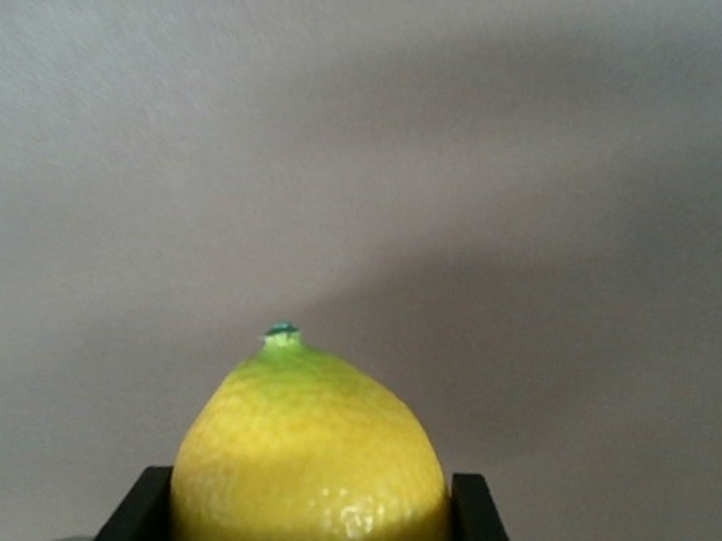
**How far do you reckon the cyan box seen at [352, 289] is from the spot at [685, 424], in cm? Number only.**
cyan box not visible

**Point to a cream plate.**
not in frame

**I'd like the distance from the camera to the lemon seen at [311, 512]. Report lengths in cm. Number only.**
12.1

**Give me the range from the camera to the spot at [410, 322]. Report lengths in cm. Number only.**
25.1

